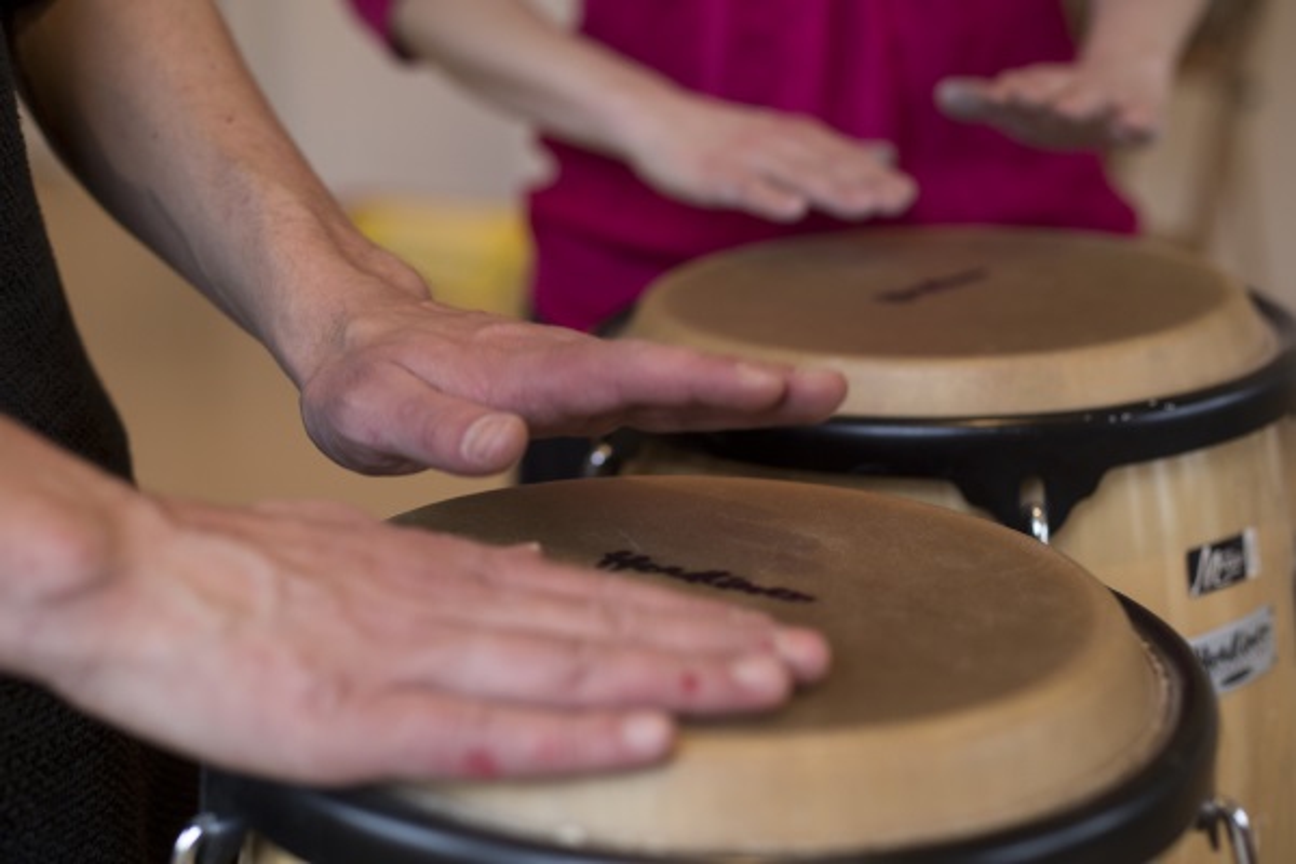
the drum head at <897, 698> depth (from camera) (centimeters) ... 93.1
